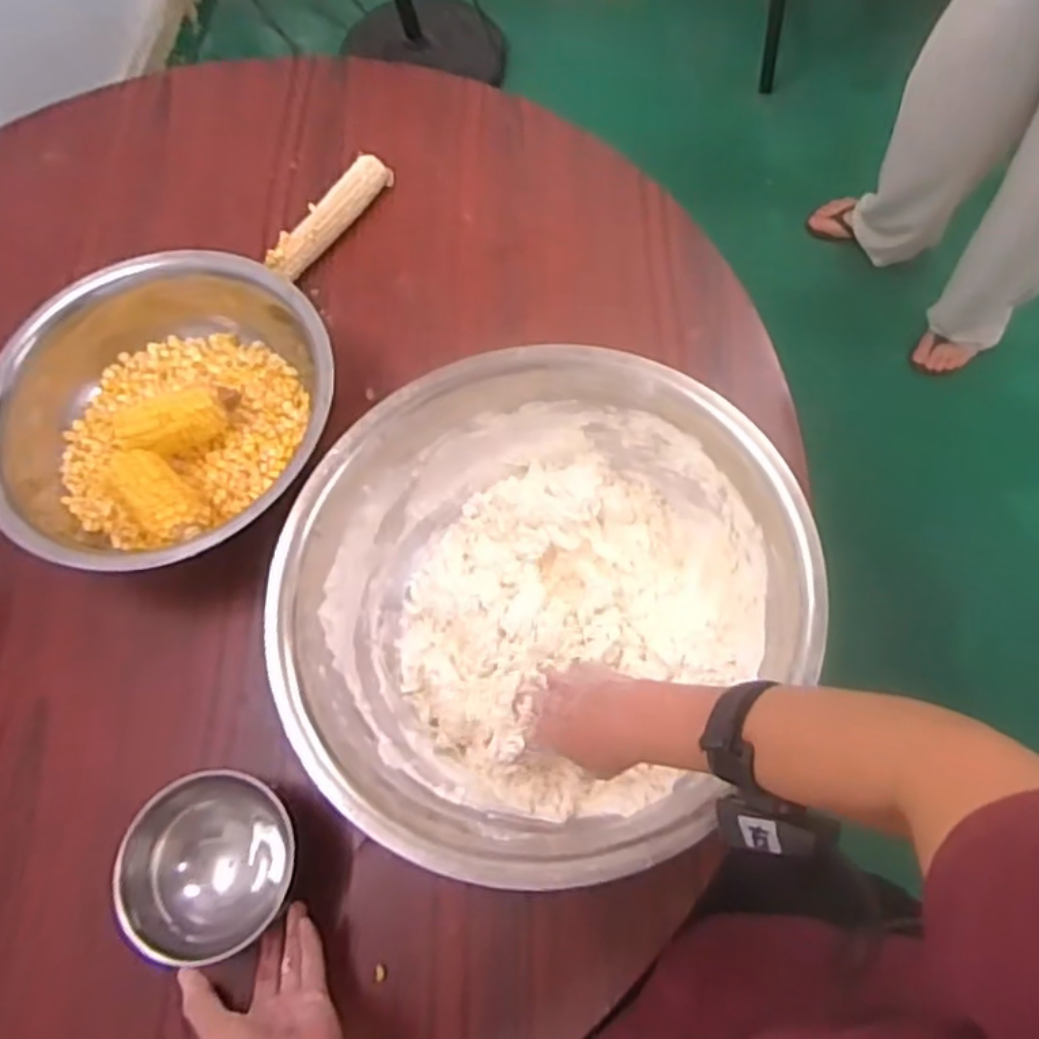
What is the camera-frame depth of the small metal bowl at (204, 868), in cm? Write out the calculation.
Edge pixels: (203, 770), (203, 966)
True span across the line of sight ≈ 15.5 cm
Apparent span = 966 - 770 = 196 px
Focal length ≈ 820 px
Depth = focal length · true span / apparent span = 820 · 15.5 / 196 = 64.8 cm
